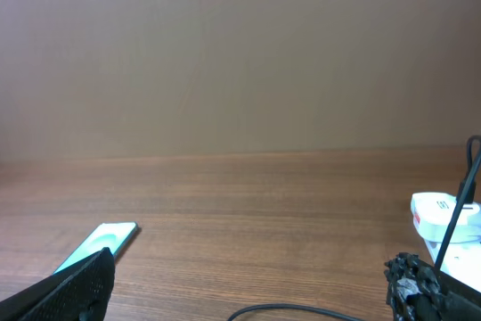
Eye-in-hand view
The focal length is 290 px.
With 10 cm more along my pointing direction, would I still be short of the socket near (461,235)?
yes
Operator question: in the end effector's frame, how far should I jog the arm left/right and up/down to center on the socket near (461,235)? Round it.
22 cm to the right and 12 cm down
